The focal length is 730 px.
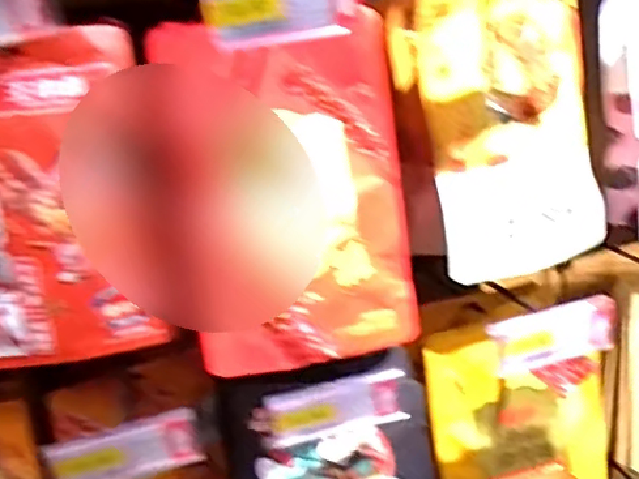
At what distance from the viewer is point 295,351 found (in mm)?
535

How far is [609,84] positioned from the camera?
25.58 inches

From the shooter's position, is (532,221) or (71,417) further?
(71,417)

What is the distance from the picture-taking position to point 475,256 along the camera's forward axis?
0.589 m

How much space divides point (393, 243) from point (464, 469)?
257 millimetres

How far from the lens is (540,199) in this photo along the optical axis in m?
0.588

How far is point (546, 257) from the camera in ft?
1.997

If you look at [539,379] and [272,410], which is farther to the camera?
[539,379]

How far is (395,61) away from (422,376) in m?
0.272

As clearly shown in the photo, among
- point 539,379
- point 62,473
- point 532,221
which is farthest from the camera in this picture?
point 539,379

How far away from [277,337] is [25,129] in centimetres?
23.9

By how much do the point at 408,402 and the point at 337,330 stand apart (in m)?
0.102

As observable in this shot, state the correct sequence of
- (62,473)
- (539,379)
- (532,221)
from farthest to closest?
(539,379) → (532,221) → (62,473)

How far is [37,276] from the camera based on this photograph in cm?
54.2

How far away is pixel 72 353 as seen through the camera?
56.7cm

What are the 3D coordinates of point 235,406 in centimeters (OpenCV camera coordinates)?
(-8.2, 16.4, 71.7)

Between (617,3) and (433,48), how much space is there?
17.9 centimetres

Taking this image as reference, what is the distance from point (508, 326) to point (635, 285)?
0.195 metres

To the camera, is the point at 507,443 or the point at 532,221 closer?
the point at 532,221

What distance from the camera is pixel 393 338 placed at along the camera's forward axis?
1.838ft

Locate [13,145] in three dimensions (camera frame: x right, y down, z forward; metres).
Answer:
(-0.225, -0.069, 0.542)

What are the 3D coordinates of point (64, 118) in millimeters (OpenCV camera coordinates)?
(-191, -91, 553)

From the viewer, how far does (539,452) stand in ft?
2.249
